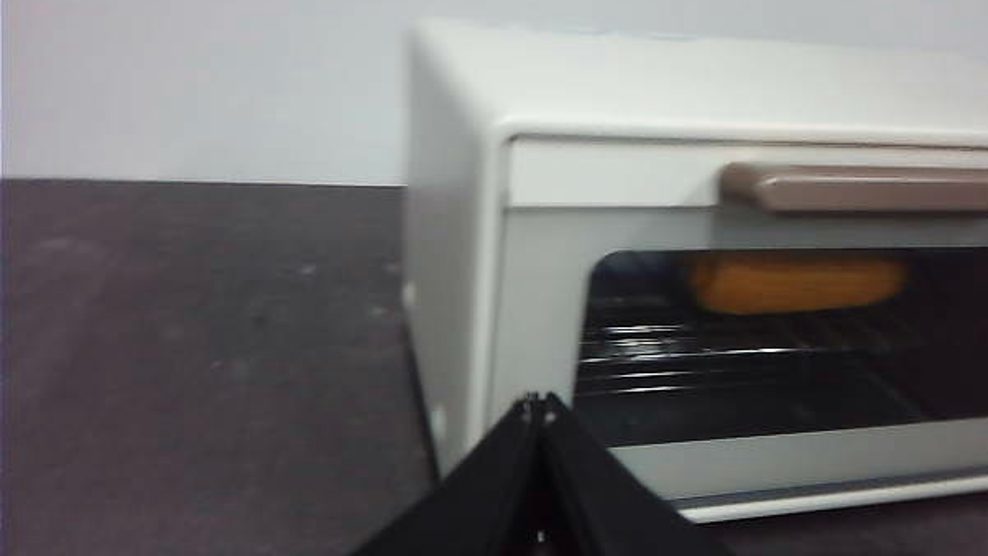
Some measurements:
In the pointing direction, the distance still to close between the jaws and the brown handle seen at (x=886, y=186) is 13.0 cm.
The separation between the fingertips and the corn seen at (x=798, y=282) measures 28.3 cm.
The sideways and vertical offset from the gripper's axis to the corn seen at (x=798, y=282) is 12.9 cm right and 6.7 cm down.
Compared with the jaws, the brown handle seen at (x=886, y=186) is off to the right.
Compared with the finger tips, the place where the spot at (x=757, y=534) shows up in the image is lower.
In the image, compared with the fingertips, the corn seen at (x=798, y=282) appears higher.
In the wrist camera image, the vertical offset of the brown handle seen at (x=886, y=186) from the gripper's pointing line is 1.1 cm up.
